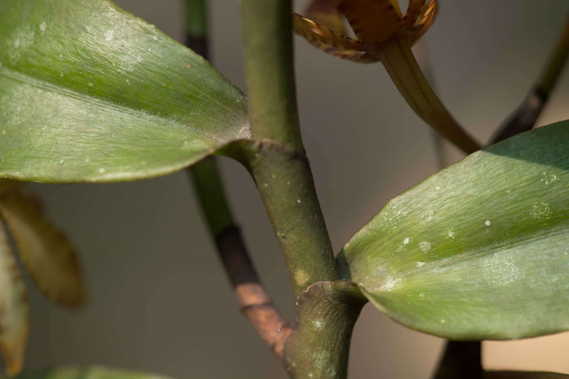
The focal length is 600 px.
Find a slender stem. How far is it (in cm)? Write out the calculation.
Pixel: (421, 91)
Endpoints: (383, 42), (469, 153)
Size in the image = √((469 - 383)² + (153 - 42)²) = 140 px
True size ≈ 4.1 cm
Depth = focal length · true size / size in the image = 600 · 4.1 / 140 = 17.6 cm
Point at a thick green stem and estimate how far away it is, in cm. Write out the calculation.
Pixel: (291, 209)
Endpoints: (261, 141), (320, 281)
Size in the image = √((320 - 261)² + (281 - 141)²) = 152 px
True size ≈ 3.8 cm
Depth = focal length · true size / size in the image = 600 · 3.8 / 152 = 15.0 cm
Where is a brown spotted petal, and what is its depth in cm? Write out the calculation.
Pixel: (330, 40)
Endpoints: (292, 21), (376, 61)
Size in the image = √((376 - 292)² + (61 - 21)²) = 93 px
True size ≈ 2.7 cm
Depth = focal length · true size / size in the image = 600 · 2.7 / 93 = 17.4 cm
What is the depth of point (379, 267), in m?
0.158
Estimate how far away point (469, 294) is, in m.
0.144
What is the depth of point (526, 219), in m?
0.148
